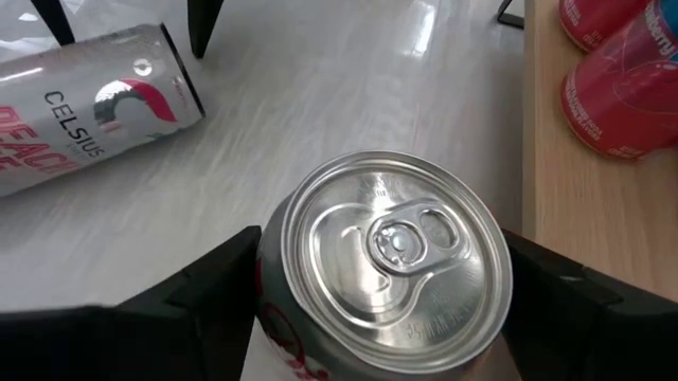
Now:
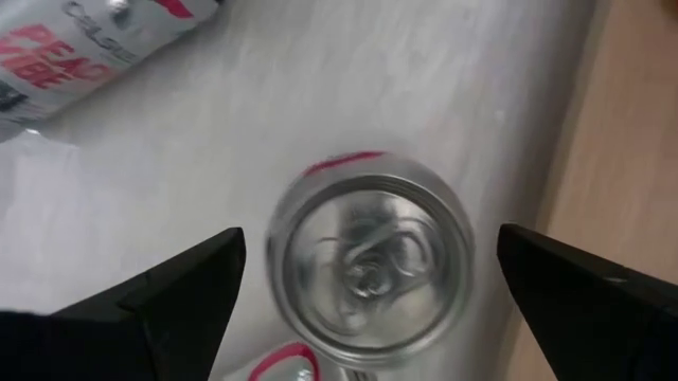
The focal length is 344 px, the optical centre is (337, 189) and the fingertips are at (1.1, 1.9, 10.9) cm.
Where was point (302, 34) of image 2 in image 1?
[272, 151]
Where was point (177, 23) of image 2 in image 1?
[159, 126]
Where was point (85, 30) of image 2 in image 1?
[58, 118]
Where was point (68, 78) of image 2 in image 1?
[15, 164]
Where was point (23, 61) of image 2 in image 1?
out of view
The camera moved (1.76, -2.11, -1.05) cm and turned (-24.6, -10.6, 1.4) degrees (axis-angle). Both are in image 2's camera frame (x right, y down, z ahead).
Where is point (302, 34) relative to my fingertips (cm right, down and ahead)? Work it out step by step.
Match in image 1: (272, 151)
Lens distortion: small
Without the rotation = (272, 151) rotated by (24.6, 10.6, -1.4) degrees = (329, -14)
Parallax in y = -14 − 34 = -48 px
Pixels from centre = -14 − 189 = -203 px
Depth = (focal length × move down − pixels from centre × move ahead) / parallax = (344 × (-2.11) − (-203) × (-1.05)) / (-48) = (-725.84 − 213.15) / (-48) = -938.99 / (-48) = 19.6 cm
Right of the camera = (x − centre x) × depth / focal length = (302 − 337) × 19.6 / 344 = -2.0 cm
Down from the camera = (y − centre y) × depth / focal length = (34 − 189) × 19.6 / 344 = -8.8 cm
Offset = (right, down, depth) − fingertips = (-2.0, -8.8, 19.6) − (1.1, 1.9, 10.9) = (-3.1, -10.7, 8.7) cm
Between the fingers? no
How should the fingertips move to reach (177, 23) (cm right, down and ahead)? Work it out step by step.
Match in image 1: (159, 126)
Lens distortion: small
Without the rotation = (159, 126) rotated by (24.6, 10.6, -1.4) degrees = (206, -34)
Parallax in y = -34 − 23 = -57 px
Pixels from centre = -34 − 189 = -223 px
Depth = (focal length × move down − pixels from centre × move ahead) / parallax = (344 × (-2.11) − (-223) × (-1.05)) / (-57) = (-725.84 − 234.15) / (-57) = -959.99 / (-57) = 16.8 cm
Right of the camera = (x − centre x) × depth / focal length = (177 − 337) × 16.8 / 344 = -7.8 cm
Down from the camera = (y − centre y) × depth / focal length = (23 − 189) × 16.8 / 344 = -8.1 cm
Offset = (right, down, depth) − fingertips = (-7.8, -8.1, 16.8) − (1.1, 1.9, 10.9) = (-8.9, -10.0, 5.9) cm
Between the fingers? no
